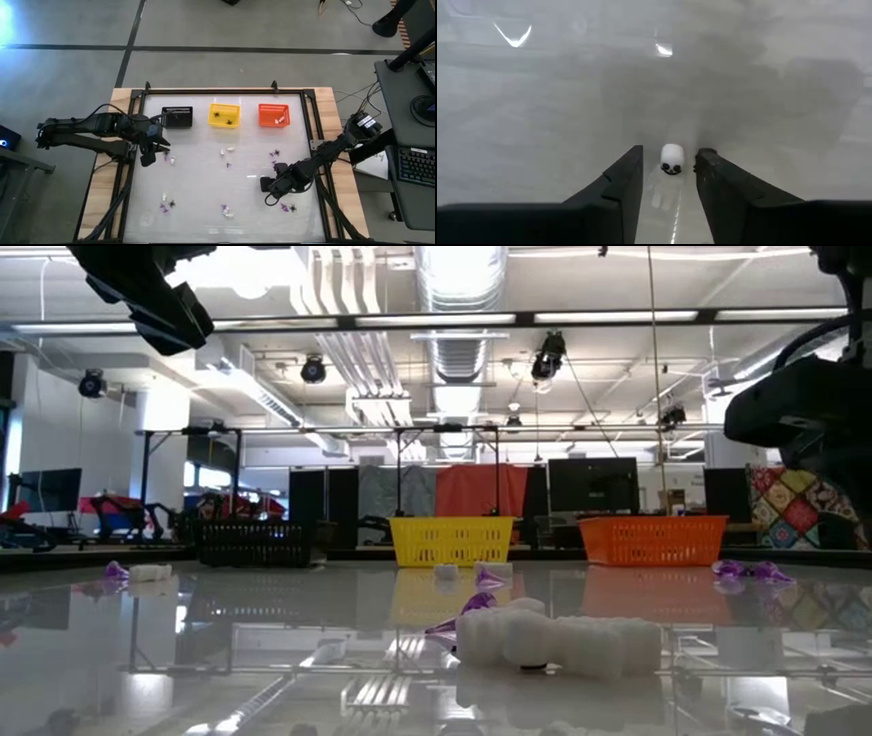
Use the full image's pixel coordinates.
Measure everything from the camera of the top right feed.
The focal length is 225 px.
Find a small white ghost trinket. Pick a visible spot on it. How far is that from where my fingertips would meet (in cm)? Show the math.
Where the fingertips would meet: at (675, 159), depth ≈ 10.9 cm
Small white ghost trinket: at (671, 159), depth ≈ 10.3 cm
Ahead = object depth − fingertip depth = 10.3 − 10.9 = -0.6 cm
Right of the fingertips ≈ -0.3 cm
Down from the fingertips ≈ -0.1 cm
Total distance = √(ahead² + right² + down²) = √((-0.6)² + (-0.3)² + (-0.1)²) = 0.7 cm
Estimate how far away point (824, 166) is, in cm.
10.1
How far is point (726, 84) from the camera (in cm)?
9.3
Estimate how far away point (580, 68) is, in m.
0.103
